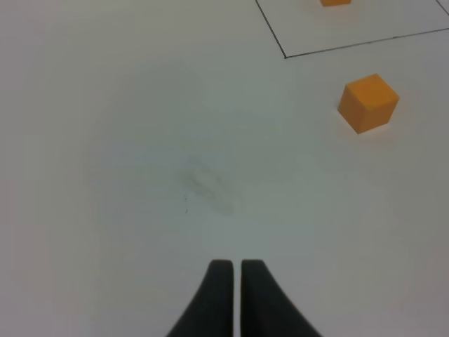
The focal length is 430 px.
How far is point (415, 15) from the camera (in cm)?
53.1
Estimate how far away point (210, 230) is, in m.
0.359
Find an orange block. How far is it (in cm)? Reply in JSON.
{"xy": [368, 102], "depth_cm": 39.6}
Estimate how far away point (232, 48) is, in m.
0.493
